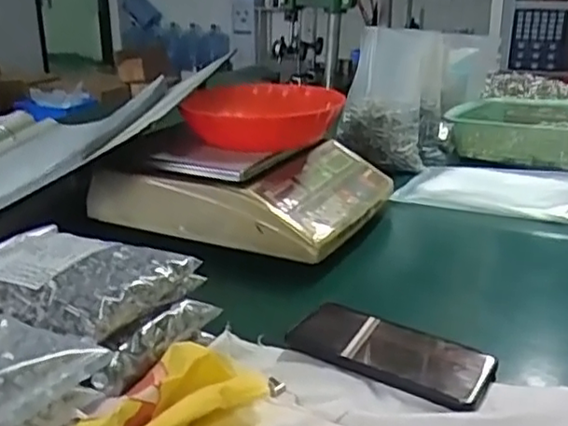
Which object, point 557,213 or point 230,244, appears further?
point 557,213

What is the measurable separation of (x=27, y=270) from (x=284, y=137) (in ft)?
1.31

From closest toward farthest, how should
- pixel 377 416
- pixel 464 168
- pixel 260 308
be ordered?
pixel 377 416, pixel 260 308, pixel 464 168

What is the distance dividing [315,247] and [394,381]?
0.713ft

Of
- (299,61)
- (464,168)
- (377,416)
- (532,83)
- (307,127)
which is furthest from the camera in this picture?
(299,61)

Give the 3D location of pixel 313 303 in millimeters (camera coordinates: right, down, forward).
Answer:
(32, 97, 701)

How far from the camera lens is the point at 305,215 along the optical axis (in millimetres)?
725

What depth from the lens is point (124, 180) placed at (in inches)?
30.73

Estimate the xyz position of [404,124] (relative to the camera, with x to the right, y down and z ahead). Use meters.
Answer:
(0.194, -0.143, 1.051)

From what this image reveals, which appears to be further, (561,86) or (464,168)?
(561,86)

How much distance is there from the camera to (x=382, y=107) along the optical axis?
3.402 feet

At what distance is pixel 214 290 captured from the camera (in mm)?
707

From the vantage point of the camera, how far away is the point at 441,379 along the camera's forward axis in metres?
0.50

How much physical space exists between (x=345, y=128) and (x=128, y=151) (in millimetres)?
427

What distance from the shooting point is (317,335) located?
56.3 cm

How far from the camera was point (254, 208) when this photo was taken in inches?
28.02

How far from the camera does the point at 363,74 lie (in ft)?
3.65

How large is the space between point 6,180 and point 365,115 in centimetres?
55.2

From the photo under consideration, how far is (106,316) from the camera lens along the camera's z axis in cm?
44.7

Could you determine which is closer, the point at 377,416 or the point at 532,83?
the point at 377,416

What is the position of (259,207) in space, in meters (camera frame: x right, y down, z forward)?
(-0.027, -0.006, 0.708)

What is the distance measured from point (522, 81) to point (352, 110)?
0.61m

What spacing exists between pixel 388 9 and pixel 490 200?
115.4 cm
